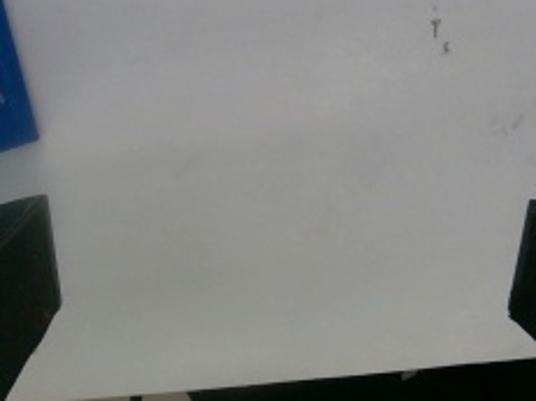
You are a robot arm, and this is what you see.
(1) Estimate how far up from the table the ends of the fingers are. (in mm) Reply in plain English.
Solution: I'd estimate 117 mm.
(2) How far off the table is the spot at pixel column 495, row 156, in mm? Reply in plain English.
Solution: Its height is 0 mm.
